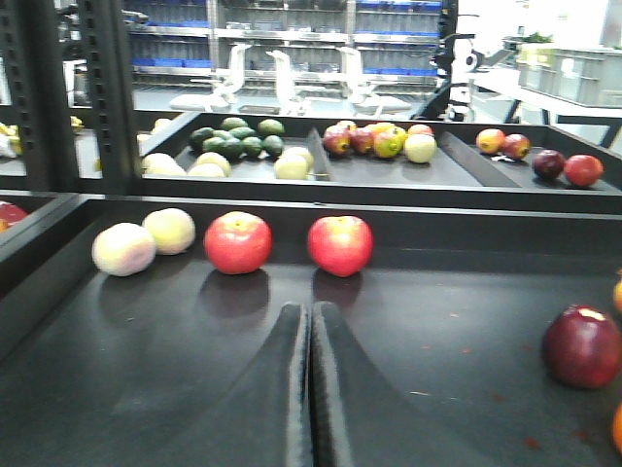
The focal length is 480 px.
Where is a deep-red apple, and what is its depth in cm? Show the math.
Position in the image: (340, 240)
Opposite edges: (308, 246), (372, 246)
Size in the image = 372 − 308 = 64 px
True size ≈ 9.7 cm
Depth = focal length × true size / size in the image = 480 × 9.7 / 64 = 72.8 cm
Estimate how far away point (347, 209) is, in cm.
81.4
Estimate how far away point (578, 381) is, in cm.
50.0
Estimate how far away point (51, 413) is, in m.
0.463
